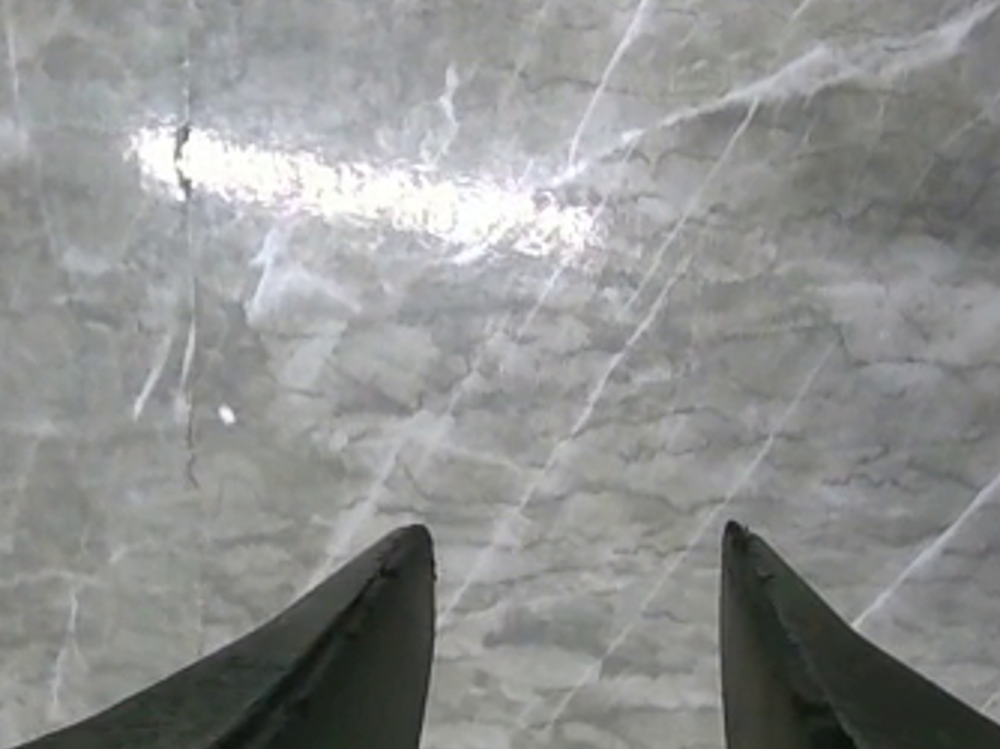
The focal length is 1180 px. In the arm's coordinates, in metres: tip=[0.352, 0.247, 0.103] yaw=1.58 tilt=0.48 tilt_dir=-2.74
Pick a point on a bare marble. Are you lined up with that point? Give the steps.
Bare marble: at (944, 139)
Going straight down, the gripper lands at: (681, 317)
Offset right in the picture ≈ 0.046 m
Offset up in the picture ≈ 0.036 m
Picture right, in the arm's axes = (cos(yaw), sin(yaw)) = (cos(1.58), sin(1.58)) = (-0.009, 1.000)
Picture up, in the arm's axes = (-sin(yaw), cos(yaw)) = (-1.000, -0.009)
Move = offset right · picture right + offset up · picture up = 0.046 · (-0.009, 1.000) + 0.036 · (-1.000, -0.009) = (-0.036, 0.046) m
Target = tip + move = (0.352, 0.247) + (-0.036, 0.046) = (0.316, 0.293) m
Length of the move = √((-0.036)² + 0.046²) = 0.058 m
Lined up (within 0.02 m)? 0.058 ≥ 0.02, so no
